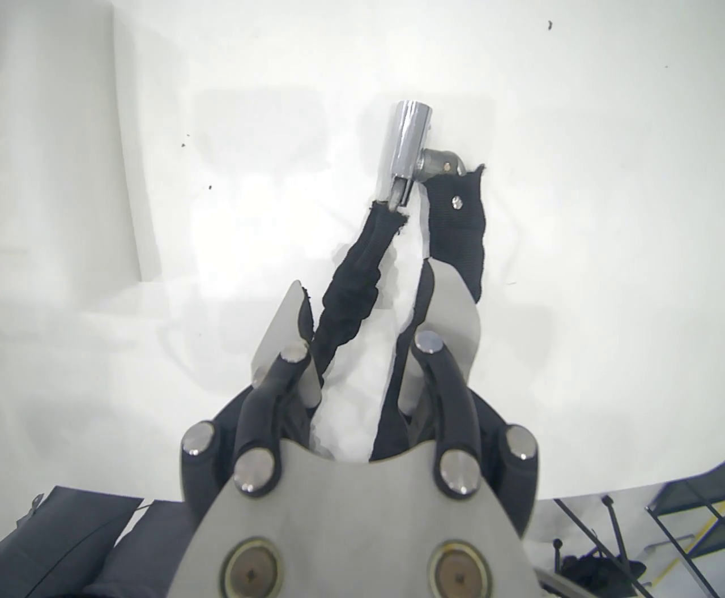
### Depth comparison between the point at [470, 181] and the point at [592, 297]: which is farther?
the point at [592, 297]

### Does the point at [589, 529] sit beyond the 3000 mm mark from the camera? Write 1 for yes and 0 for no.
0

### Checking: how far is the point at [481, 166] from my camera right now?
151 mm

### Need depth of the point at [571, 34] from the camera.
130 mm

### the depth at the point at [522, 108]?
142 mm

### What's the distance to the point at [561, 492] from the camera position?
256 mm

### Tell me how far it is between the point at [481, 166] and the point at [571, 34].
82 mm

